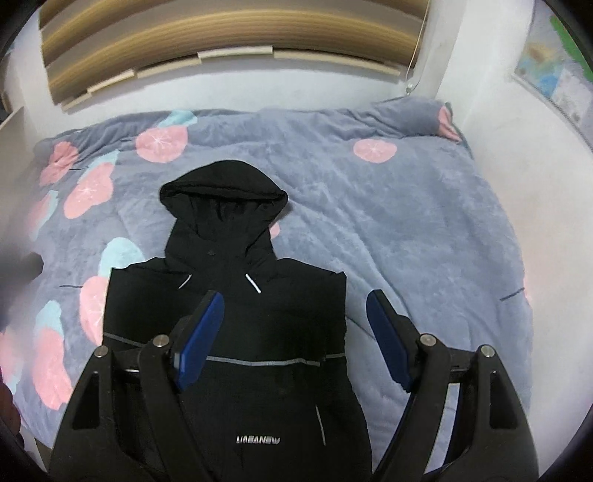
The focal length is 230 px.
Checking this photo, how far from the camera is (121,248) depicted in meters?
0.428

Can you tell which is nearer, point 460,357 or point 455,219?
point 460,357

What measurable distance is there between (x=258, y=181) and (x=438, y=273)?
417 millimetres

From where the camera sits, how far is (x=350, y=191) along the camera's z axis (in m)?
0.527

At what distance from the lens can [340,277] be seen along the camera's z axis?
397 mm

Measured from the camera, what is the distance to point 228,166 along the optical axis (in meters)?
0.491

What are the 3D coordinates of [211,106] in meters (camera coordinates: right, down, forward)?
(-0.294, -0.466, 0.681)

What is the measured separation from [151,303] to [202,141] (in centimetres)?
49.4

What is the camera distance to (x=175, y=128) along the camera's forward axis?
624mm

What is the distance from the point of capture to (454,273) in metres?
0.367

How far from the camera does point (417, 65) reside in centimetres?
52.5

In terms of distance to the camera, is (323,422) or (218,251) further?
(218,251)

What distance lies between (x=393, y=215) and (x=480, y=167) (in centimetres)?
45.8

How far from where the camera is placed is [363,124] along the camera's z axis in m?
0.626

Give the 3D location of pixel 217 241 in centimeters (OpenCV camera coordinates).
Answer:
(-15.3, 1.1, 43.8)

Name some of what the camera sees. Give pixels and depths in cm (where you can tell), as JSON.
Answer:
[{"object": "striped blind", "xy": [230, 33]}, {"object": "bed", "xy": [407, 230], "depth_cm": 44.7}]

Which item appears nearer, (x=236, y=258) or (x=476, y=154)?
(x=236, y=258)

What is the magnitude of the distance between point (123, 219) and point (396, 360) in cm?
63.3
